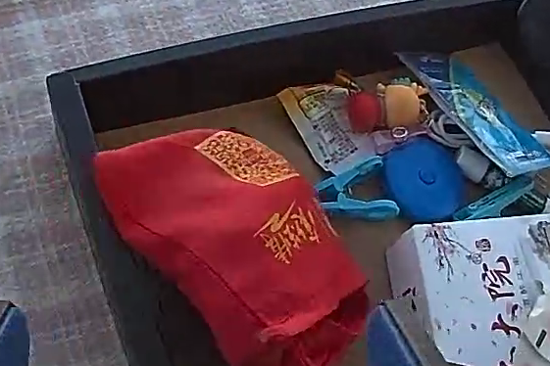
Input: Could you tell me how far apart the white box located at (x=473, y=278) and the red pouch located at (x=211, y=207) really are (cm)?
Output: Around 12.9 centimetres.
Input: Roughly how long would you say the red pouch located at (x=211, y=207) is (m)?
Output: About 0.113 metres, I think.
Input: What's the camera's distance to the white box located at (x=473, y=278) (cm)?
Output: Approximately 25.3 centimetres.
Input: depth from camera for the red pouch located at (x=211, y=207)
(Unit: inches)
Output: 9.1 inches from the camera.
